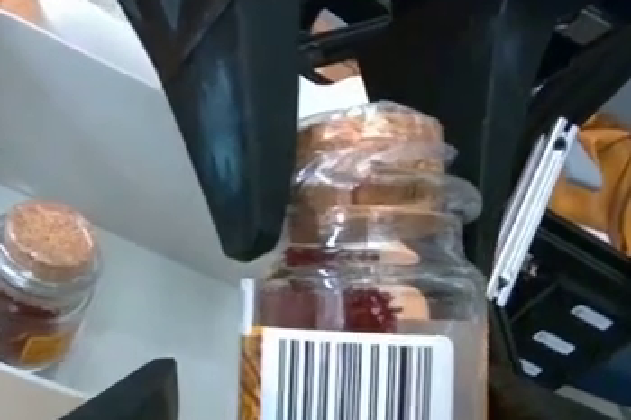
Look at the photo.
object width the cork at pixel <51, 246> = 2.7 cm
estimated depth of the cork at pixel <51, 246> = 18.2 cm
